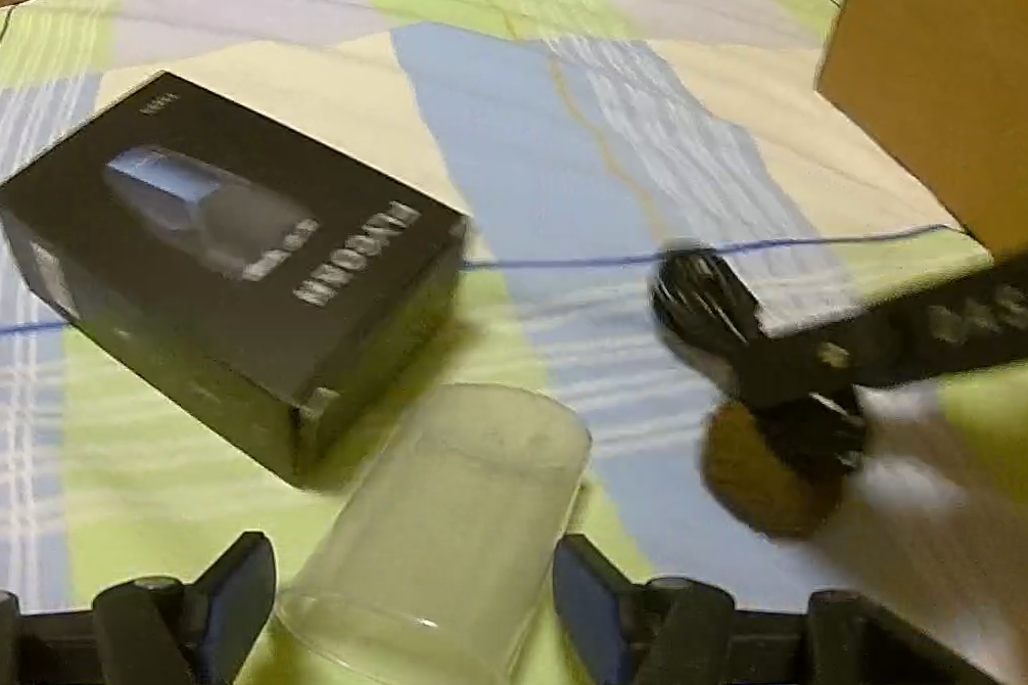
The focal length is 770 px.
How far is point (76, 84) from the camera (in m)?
0.325
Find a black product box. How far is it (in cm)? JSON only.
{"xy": [265, 277], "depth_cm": 19.0}
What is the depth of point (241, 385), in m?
0.178
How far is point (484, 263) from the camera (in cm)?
25.9
